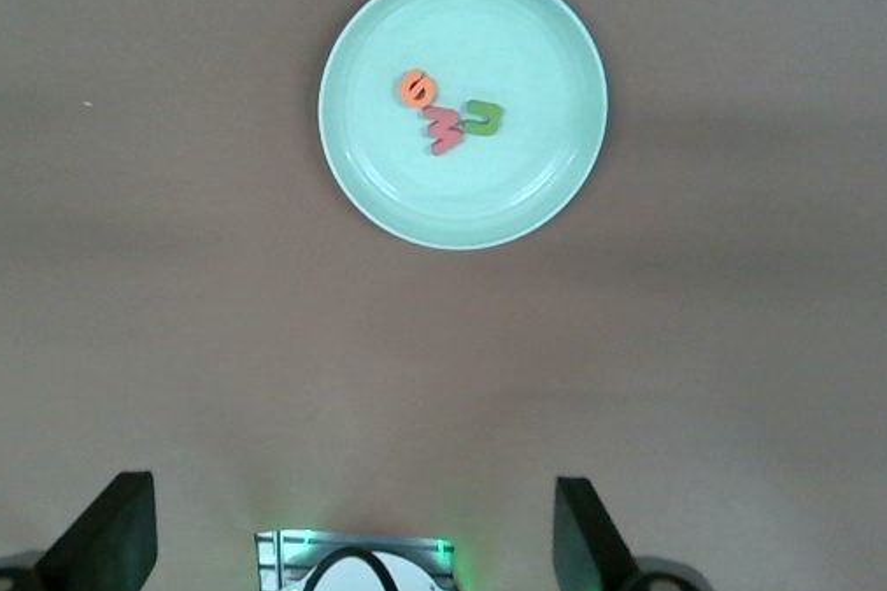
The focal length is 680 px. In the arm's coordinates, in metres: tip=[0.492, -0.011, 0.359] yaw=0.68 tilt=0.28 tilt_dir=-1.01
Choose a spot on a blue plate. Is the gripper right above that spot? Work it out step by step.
Blue plate: at (496, 39)
Where the gripper would land: (401, 136)
Gap right in the image ~ 0.066 m
Gap up in the image ~ 0.067 m
Image right, in the arm's axes = (cos(yaw), sin(yaw)) = (cos(0.68), sin(0.68)) = (0.778, 0.629)
Image up, in the arm's axes = (-sin(yaw), cos(yaw)) = (-0.629, 0.778)
Move = gap right * image right + gap up * image up = 0.066 * (0.778, 0.629) + 0.067 * (-0.629, 0.778) = (0.009, 0.094) m
Goal = tip + move = (0.492, -0.011) + (0.009, 0.094) = (0.501, 0.083) m
Distance to move = sqrt(0.009**2 + 0.094**2) = 0.094 m
Lined up (within 0.02 m)? 0.094 >= 0.02, so no
